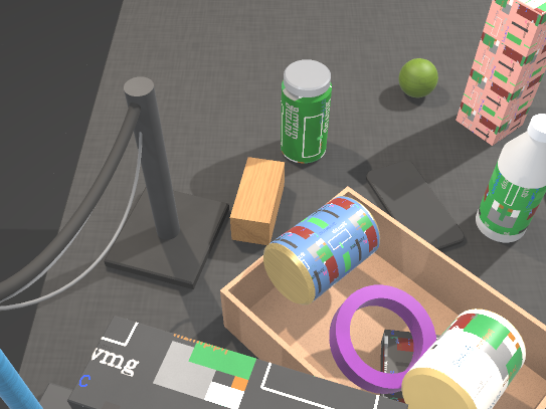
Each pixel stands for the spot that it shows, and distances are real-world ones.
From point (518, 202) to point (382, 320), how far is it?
8.08 inches

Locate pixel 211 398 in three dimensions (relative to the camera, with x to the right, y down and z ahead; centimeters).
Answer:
(-3.6, 11.3, 37.3)

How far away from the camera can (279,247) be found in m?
0.636

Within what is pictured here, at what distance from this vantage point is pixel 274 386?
1.240ft

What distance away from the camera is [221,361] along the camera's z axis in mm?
388

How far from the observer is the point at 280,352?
62.8cm

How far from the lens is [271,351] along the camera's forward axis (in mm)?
643

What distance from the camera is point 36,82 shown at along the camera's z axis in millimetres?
2307

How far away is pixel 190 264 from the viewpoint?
74.6 centimetres

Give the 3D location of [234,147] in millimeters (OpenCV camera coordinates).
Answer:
(-53, -80, 889)

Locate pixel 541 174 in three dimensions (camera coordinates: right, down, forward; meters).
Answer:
(0.291, -0.033, 0.693)

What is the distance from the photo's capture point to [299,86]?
2.518 ft

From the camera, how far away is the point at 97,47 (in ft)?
7.997
